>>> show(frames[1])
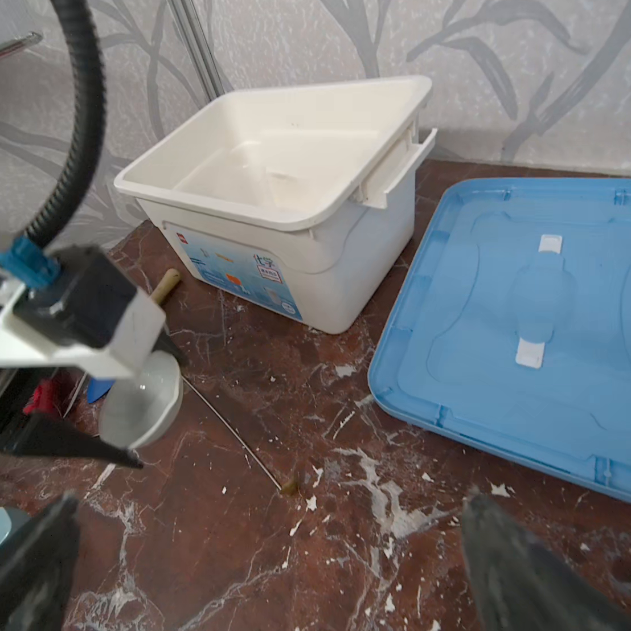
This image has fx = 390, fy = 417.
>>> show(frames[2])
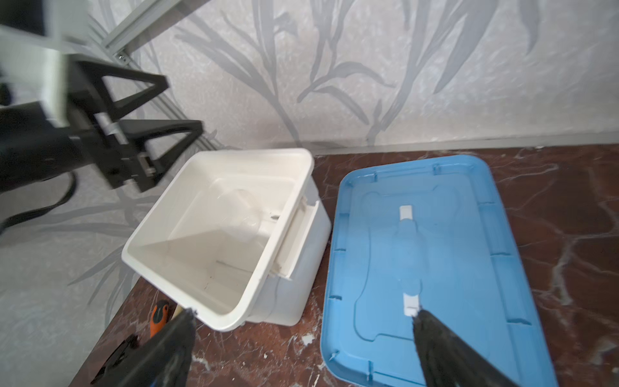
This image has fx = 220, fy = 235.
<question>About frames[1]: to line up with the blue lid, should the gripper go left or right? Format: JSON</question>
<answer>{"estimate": "right"}</answer>
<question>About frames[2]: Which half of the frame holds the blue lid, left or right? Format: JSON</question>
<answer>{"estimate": "right"}</answer>
